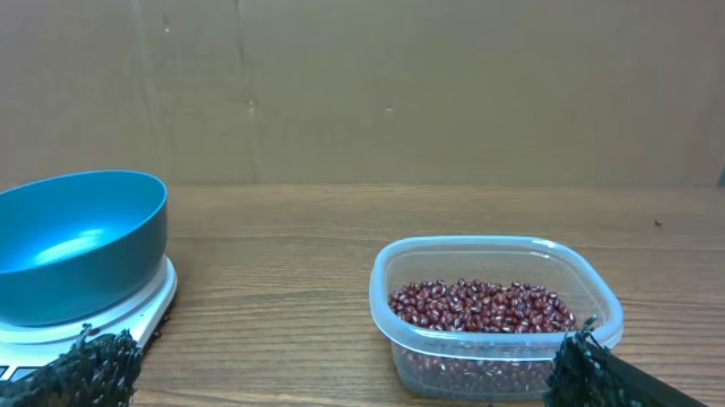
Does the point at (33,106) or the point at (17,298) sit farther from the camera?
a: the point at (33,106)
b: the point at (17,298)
a
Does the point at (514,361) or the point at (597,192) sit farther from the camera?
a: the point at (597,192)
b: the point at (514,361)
a
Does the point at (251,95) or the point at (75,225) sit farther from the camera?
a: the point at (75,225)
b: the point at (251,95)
b
